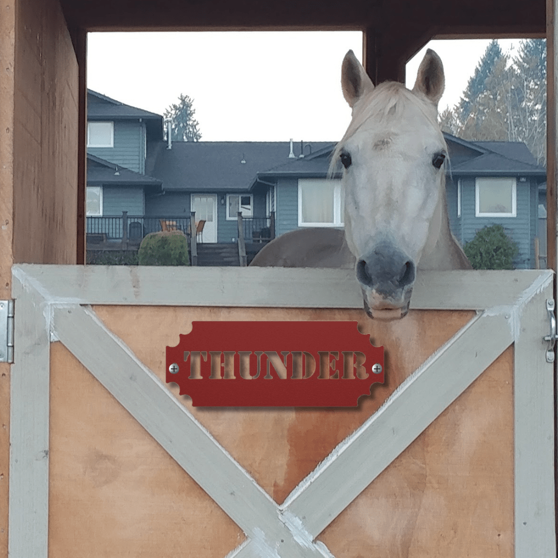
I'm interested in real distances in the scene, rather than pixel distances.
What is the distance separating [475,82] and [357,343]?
232 ft

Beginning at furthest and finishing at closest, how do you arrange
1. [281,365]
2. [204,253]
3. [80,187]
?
[204,253]
[80,187]
[281,365]

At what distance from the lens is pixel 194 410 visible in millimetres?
2111

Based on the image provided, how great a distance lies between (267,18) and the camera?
13.1ft

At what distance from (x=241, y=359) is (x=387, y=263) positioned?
498 millimetres

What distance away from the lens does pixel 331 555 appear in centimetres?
209

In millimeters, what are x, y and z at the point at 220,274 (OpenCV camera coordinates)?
(-161, -12, 2111)

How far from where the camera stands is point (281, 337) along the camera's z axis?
2.09m

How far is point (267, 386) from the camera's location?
6.83ft

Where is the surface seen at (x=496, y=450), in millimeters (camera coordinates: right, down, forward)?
(602, 475, 2117)

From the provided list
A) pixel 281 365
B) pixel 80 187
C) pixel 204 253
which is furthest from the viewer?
pixel 204 253

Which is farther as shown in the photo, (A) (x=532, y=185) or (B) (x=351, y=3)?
(A) (x=532, y=185)

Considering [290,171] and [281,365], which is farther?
[290,171]

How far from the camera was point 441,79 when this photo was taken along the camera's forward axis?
2.61 meters

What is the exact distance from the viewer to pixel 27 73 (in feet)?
7.43

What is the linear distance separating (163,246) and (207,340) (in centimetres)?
1790

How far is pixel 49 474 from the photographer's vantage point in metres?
2.10

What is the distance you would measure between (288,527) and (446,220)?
1509 millimetres

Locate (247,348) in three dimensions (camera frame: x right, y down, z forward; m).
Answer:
(-0.09, 0.19, 2.08)

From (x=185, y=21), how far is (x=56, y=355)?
7.99 feet

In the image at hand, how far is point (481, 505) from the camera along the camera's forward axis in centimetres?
211

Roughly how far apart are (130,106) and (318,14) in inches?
953

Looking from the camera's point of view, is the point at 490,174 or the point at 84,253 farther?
the point at 490,174
